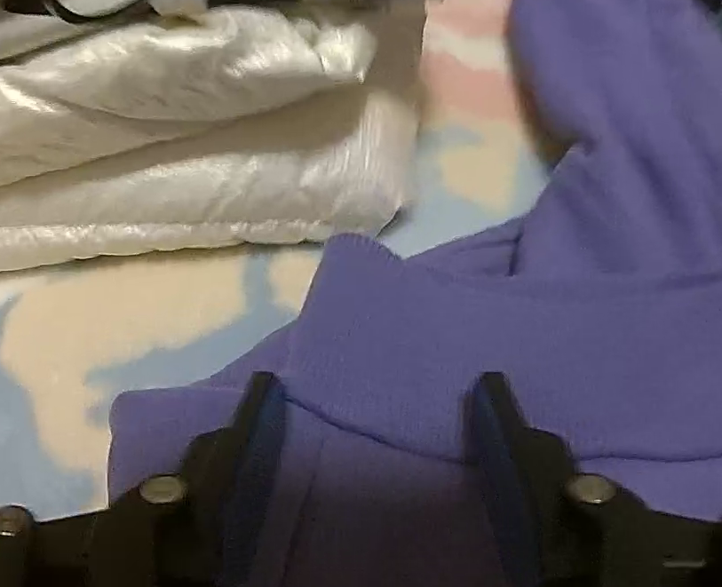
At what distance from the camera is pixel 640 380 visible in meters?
0.143

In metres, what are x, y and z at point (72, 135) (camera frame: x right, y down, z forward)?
(-0.078, -0.041, 0.128)

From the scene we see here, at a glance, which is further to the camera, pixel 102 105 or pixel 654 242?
pixel 654 242

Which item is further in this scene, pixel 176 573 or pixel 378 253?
pixel 378 253

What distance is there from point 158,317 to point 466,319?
0.324 ft

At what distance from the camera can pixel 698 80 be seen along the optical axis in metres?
0.221

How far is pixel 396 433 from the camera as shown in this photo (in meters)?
0.135

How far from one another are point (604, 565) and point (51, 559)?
7.9cm

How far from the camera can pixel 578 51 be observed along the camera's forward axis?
23.1cm

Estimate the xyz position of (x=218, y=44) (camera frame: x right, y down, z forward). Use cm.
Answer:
(-3.7, -6.2, 12.5)

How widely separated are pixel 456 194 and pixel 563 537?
150 mm

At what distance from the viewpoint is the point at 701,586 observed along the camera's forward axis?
6.4 centimetres

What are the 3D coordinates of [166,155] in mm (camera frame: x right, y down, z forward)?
(-58, -39, 150)

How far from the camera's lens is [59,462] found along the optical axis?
0.147m

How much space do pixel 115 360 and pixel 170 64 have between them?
95 mm

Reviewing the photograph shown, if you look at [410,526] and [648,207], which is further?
[648,207]

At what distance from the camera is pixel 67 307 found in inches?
6.73

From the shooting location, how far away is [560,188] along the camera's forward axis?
192mm

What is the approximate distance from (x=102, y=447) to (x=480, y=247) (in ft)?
0.460

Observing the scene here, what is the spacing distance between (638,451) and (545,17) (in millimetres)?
214

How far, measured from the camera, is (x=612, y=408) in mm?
140

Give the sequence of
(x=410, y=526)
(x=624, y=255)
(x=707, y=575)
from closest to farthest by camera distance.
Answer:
1. (x=707, y=575)
2. (x=410, y=526)
3. (x=624, y=255)

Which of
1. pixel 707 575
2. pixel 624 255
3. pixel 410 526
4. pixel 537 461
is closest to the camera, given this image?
pixel 707 575
